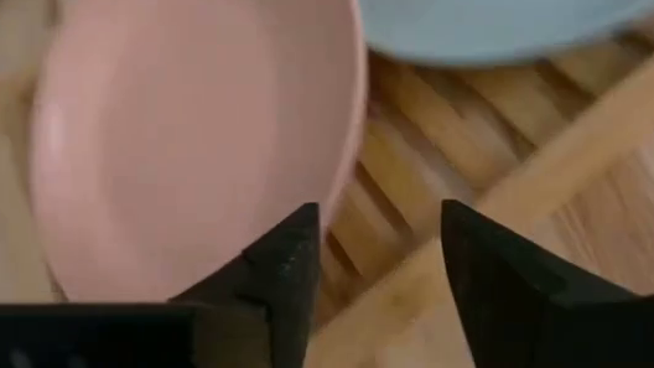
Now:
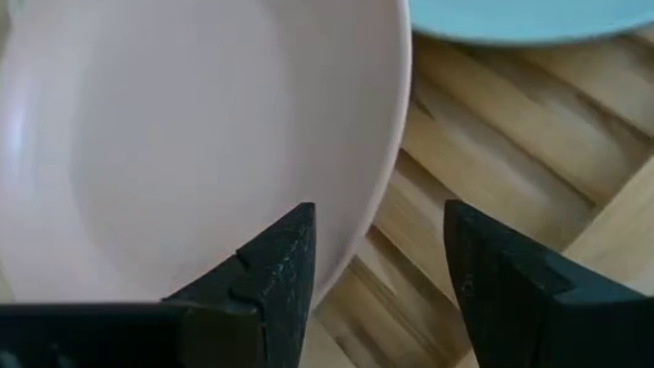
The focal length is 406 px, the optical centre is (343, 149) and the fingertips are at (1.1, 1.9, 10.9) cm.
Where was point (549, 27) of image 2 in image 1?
[480, 47]
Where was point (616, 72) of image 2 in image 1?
[526, 92]
